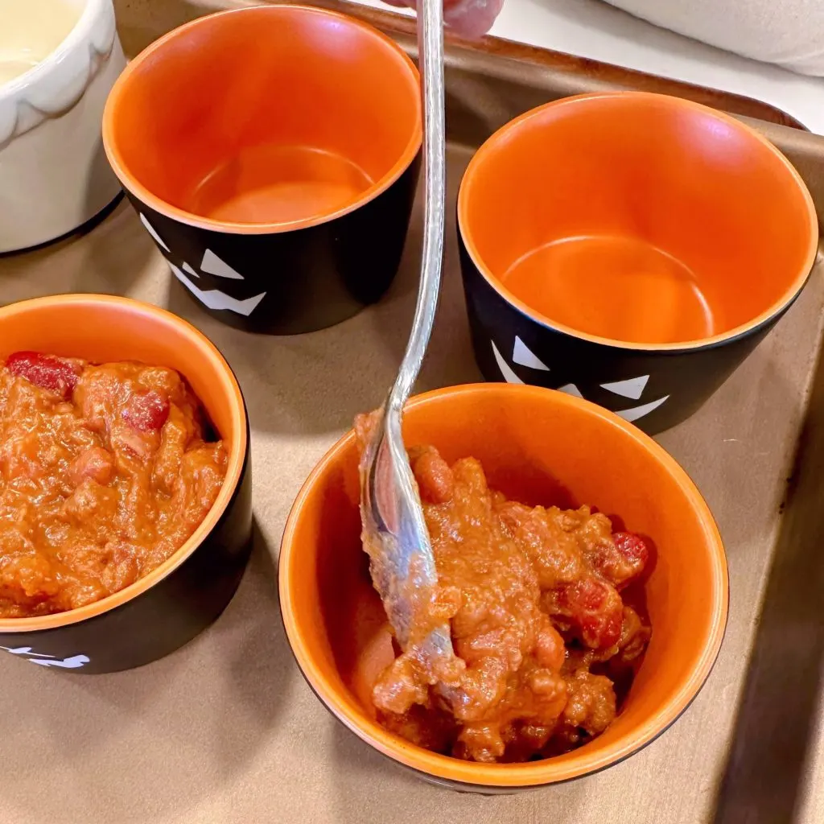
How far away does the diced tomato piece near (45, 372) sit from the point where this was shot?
Approximately 33.4 cm.
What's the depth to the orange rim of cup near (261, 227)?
Approximately 33.8 cm.
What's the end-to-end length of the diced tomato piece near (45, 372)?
Approximately 1.9 cm.
